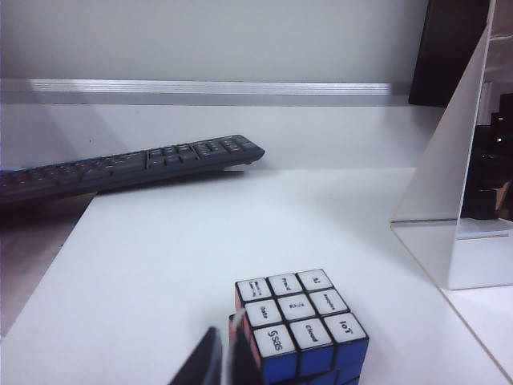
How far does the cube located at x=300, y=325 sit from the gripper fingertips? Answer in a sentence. The cube located at x=300, y=325 lies roughly 9.8 cm from the fingertips.
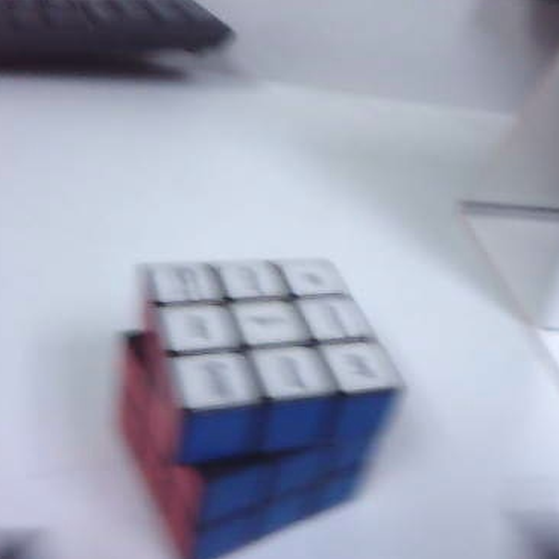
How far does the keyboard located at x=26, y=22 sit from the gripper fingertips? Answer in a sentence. The keyboard located at x=26, y=22 lies roughly 39.5 cm from the fingertips.
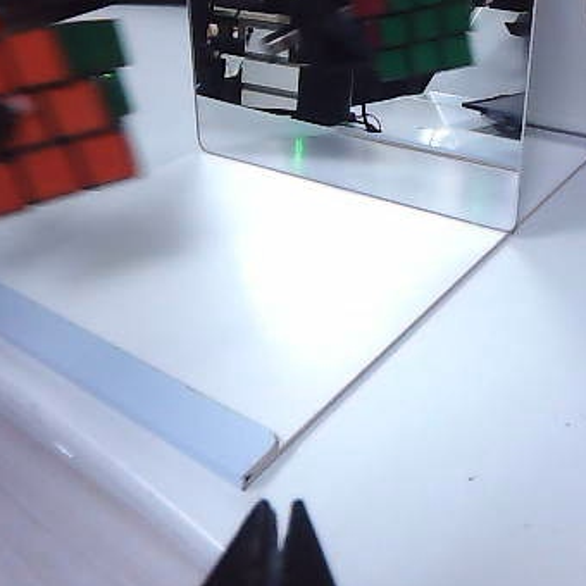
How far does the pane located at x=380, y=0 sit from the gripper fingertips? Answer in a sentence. The pane located at x=380, y=0 lies roughly 25.9 cm from the fingertips.
